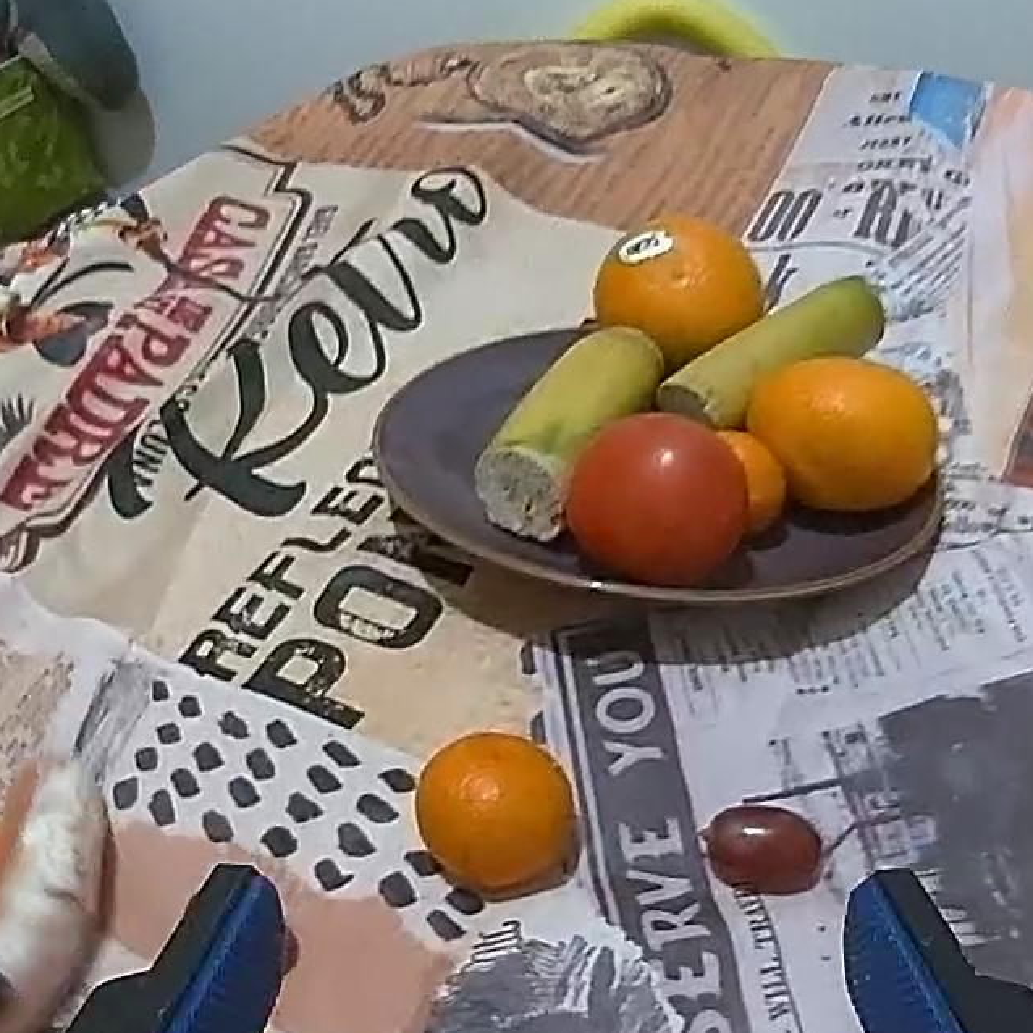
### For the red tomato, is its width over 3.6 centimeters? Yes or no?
yes

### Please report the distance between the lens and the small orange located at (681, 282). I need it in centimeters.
around 36 centimeters

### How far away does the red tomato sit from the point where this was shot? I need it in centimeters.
around 26 centimeters

